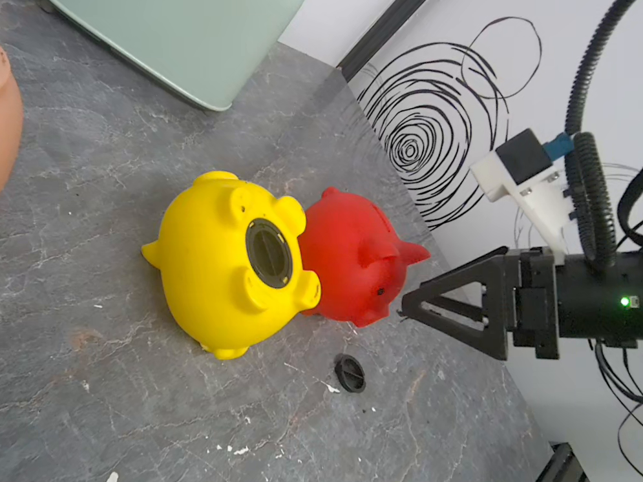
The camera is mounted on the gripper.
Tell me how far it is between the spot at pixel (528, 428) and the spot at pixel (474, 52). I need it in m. 0.566 m
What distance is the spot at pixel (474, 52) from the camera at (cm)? That's 81.3 cm.
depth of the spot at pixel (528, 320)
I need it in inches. Looks like 12.6 in.
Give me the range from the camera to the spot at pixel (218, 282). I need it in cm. Looks like 26.0 cm.
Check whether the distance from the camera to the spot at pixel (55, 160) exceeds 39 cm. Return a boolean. False
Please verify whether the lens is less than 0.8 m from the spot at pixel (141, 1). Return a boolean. True
